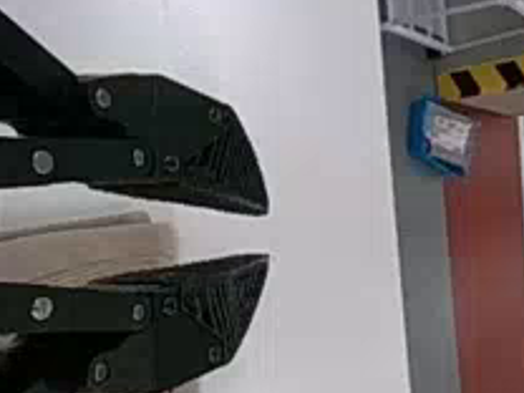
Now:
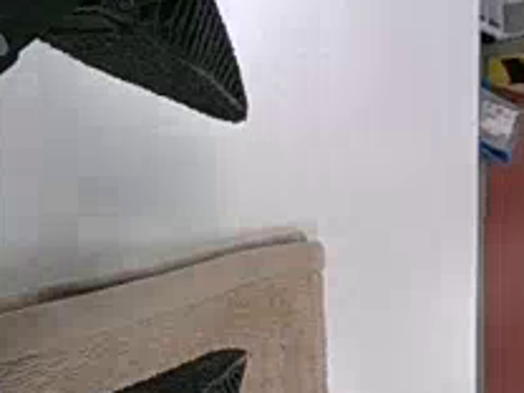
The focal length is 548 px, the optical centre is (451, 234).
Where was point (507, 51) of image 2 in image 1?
[454, 65]
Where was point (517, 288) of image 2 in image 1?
[488, 304]
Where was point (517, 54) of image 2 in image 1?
[464, 66]
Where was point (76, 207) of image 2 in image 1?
out of view
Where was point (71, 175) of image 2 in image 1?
out of view
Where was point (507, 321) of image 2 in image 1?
[481, 338]
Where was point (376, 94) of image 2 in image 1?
[250, 62]
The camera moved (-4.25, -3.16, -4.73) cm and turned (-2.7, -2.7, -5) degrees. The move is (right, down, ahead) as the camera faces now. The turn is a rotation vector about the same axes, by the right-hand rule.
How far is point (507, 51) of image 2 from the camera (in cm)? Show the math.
Match in image 1: (454, 65)
Lens distortion: small
Without the rotation = (454, 65) rotated by (2.7, 2.7, 5) degrees = (496, 38)
Shift in y = 38 - 51 = -13 px
Pixels from centre = 38 - 234 = -196 px
Depth = (focal length × move down - pixels from centre × move ahead) / shift = (548 × (-3.16) - (-196) × (-4.73)) / (-13) = (-1731.68 - 927.08) / (-13) = -2658.76 / (-13) = 204.5 cm
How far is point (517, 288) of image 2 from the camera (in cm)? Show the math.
Match in image 1: (488, 304)
Lens distortion: small
Without the rotation = (488, 304) rotated by (2.7, 2.7, 5) degrees = (509, 282)
Shift in x = 509 - 517 = -8 px, too small to triangulate
Depth by eye ≈ 259.4 cm
